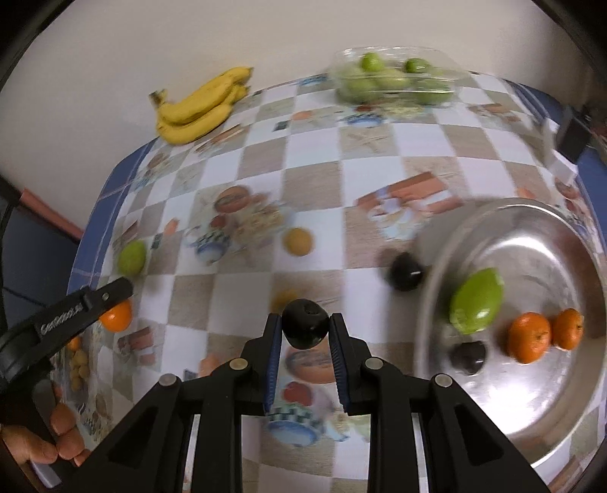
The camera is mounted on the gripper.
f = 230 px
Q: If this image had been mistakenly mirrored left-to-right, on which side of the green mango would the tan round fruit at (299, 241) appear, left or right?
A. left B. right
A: B. right
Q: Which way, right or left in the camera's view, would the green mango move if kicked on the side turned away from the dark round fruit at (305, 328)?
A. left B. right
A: A. left
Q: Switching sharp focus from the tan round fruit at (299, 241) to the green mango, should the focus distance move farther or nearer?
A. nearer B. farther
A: A. nearer
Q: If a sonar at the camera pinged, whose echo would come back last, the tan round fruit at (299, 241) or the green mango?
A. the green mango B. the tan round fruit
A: B. the tan round fruit
